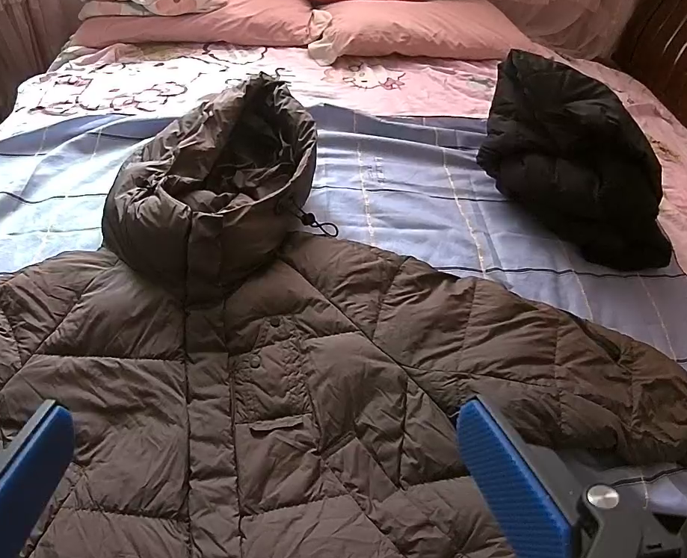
Question: So how far away from us is the surface at column 559, row 184 in this picture?
Answer: Roughly 63.5 cm

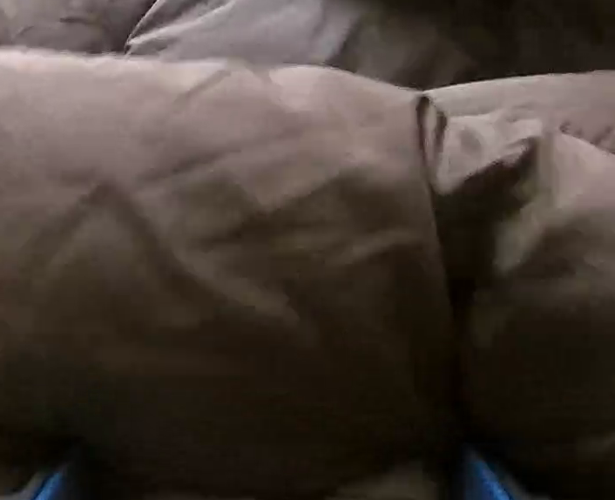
Question: So how far away from us is the surface at column 60, row 275 in this picture?
Answer: Roughly 8.4 cm

